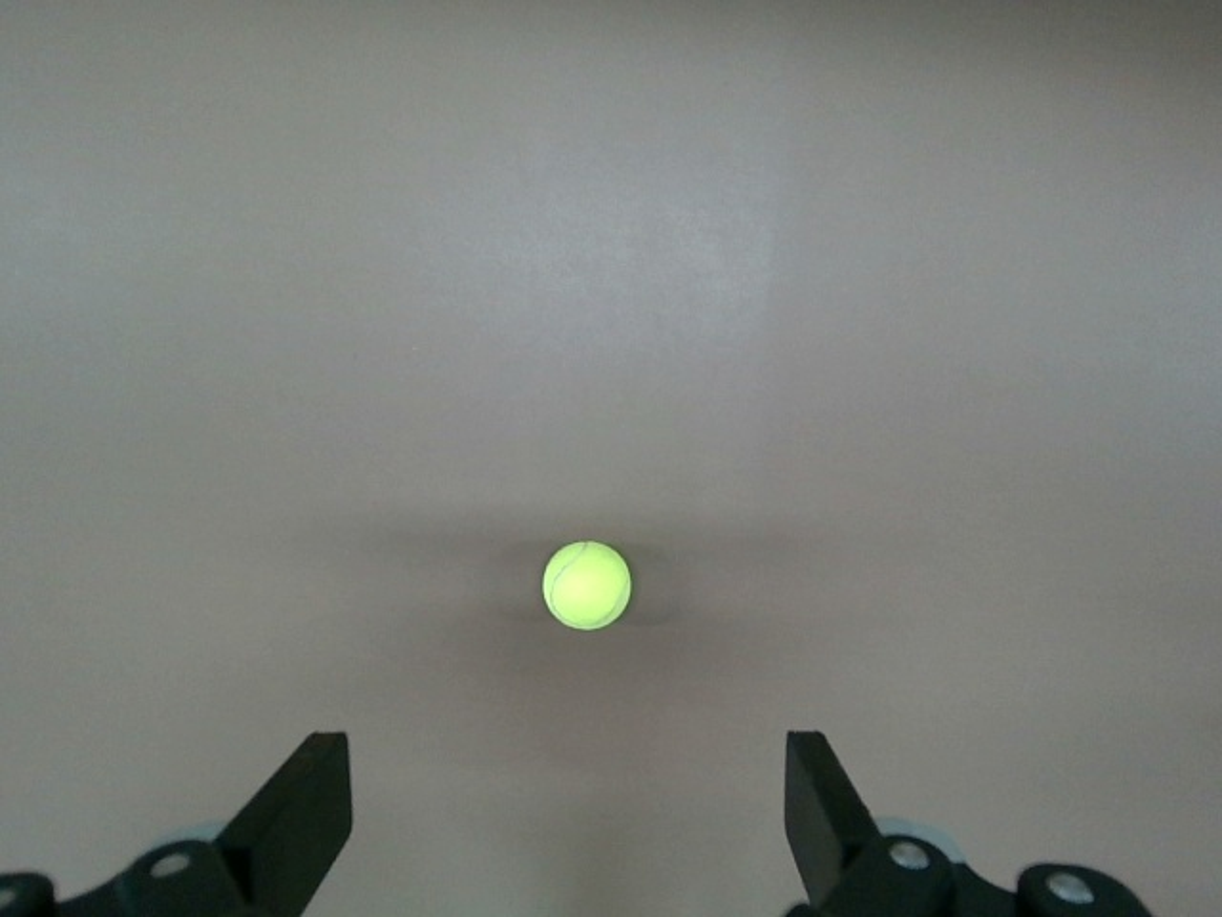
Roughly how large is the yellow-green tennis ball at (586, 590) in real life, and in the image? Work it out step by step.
Actual size ≈ 6.4 cm
Edges: (586, 541), (586, 629)
Apparent size = 629 - 541 = 88 px
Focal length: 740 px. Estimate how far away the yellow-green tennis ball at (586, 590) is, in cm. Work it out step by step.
Distance = focal length · actual size / apparent size = 740 · 6.4 / 88 = 53.8 cm
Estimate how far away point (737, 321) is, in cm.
53.7
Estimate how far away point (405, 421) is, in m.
0.554
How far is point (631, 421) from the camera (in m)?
0.555
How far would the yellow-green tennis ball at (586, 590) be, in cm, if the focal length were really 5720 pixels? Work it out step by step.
Distance = focal length · actual size / apparent size = 5720 · 6.4 / 88 = 416.0 cm
